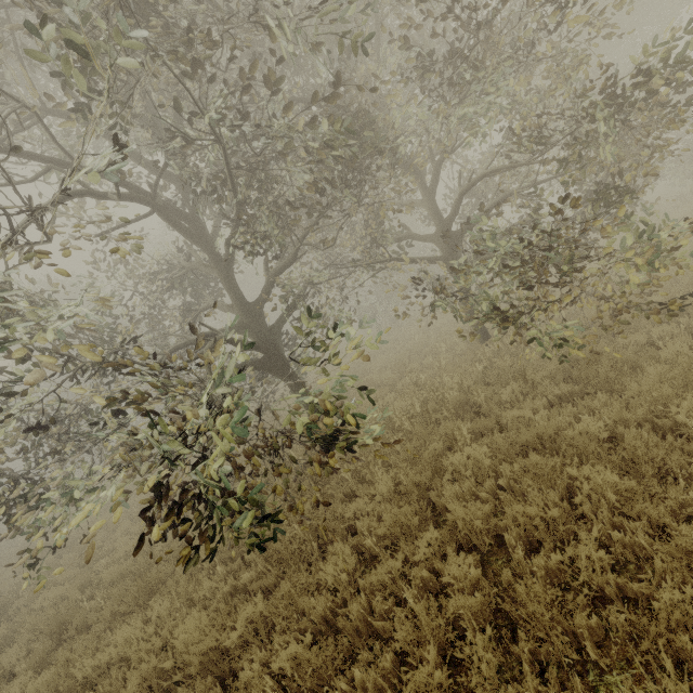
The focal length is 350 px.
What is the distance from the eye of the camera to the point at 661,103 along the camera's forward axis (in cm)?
598

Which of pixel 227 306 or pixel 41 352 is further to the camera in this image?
pixel 227 306

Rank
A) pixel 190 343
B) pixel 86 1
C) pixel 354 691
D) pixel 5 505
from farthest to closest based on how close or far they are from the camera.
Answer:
1. pixel 190 343
2. pixel 5 505
3. pixel 354 691
4. pixel 86 1

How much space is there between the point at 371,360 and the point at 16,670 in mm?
14676

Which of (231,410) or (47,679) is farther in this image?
(47,679)

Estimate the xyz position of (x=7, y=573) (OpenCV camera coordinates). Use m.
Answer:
(-12.98, 8.67, 13.25)

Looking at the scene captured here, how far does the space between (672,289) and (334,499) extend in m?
8.50

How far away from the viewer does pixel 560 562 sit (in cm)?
355

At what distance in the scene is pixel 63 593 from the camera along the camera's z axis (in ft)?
28.9

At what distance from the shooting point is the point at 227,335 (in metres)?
3.82

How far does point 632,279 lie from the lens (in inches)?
181

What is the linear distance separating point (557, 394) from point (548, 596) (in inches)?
163

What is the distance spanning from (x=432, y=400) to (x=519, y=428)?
240cm

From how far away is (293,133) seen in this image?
5758 millimetres

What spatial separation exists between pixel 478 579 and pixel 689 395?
3.43m

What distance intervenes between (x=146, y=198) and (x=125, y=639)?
7881mm

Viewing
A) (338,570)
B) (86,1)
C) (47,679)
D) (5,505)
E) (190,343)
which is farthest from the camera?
(190,343)

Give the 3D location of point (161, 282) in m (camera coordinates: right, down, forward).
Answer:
(-5.87, -2.05, 11.01)

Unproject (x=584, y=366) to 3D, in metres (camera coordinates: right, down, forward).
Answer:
(4.21, 0.35, 6.14)

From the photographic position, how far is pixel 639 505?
3549 millimetres

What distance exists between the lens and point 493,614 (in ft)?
11.9

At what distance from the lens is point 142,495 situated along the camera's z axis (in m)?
14.0

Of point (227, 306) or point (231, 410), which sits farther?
point (227, 306)
